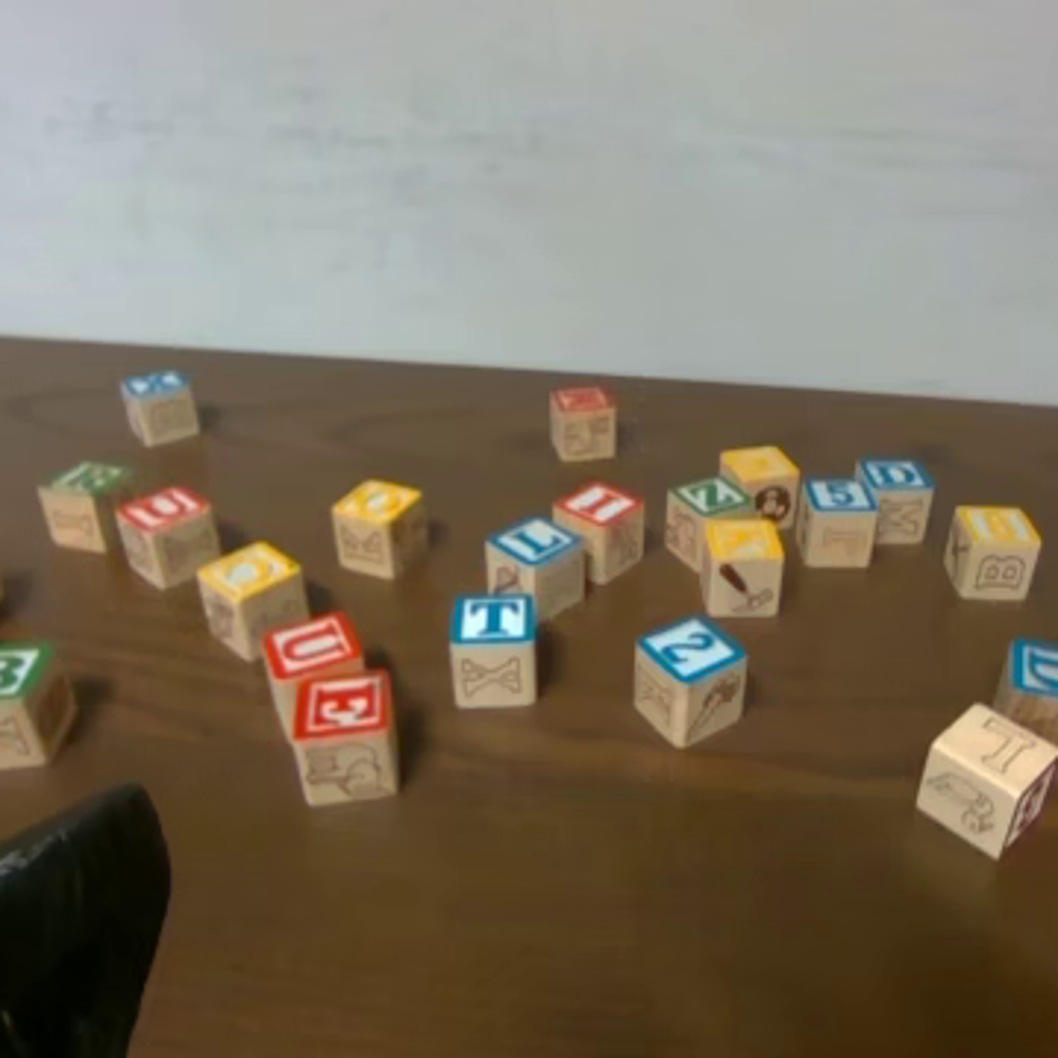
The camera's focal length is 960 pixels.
Query: Is the green-bordered cube @ [7, 695] positioned on the right or on the left of the block @ [991, 759], as seen in the image?
Result: Left.
Query: The red-faced cube @ [601, 512] stays where it is. Does the green-bordered cube @ [7, 695] need to be moved left or right to reach it?
Result: Right.
Query: Does the green-bordered cube @ [7, 695] need to move down or up in the image so that it reaches the red-faced cube @ [601, 512]?
Result: Up.
